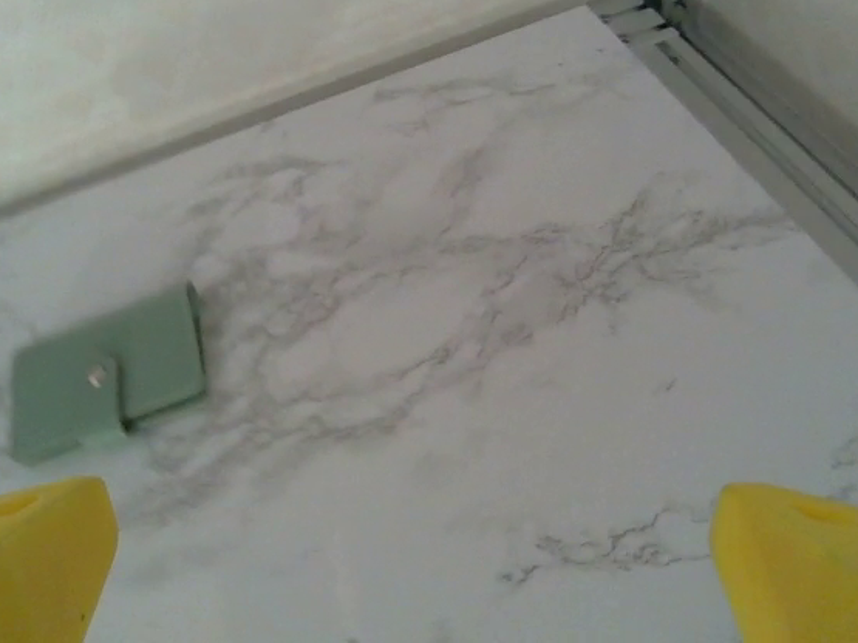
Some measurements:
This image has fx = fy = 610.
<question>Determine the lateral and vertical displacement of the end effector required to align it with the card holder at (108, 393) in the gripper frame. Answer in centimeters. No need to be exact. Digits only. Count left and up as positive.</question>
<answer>[16, -11]</answer>
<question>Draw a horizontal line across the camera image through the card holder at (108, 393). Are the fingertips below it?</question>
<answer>yes</answer>
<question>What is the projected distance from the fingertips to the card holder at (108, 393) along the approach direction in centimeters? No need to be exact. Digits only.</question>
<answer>19</answer>
